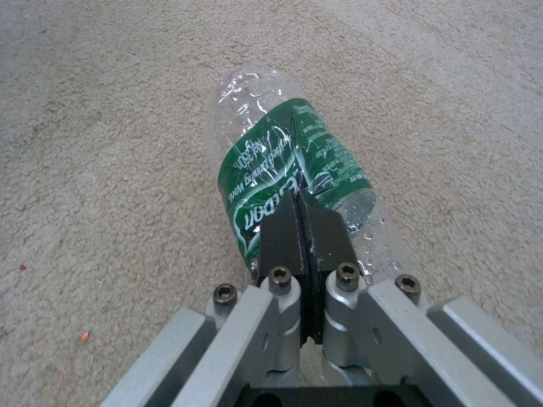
Distance from pixel (171, 335) to pixel (324, 247)? (in cm)
5.8 centimetres
Which is farther out, pixel (202, 212) or pixel (287, 291)?
Pixel (202, 212)
depth of pixel (485, 154)
(in cm)
19.2 centimetres
Please estimate how far pixel (485, 154) lies from pixel (287, 291). (in cm)
18.3 centimetres
How far away from the viewer does pixel (440, 259) sit? (in cm)
15.9 centimetres
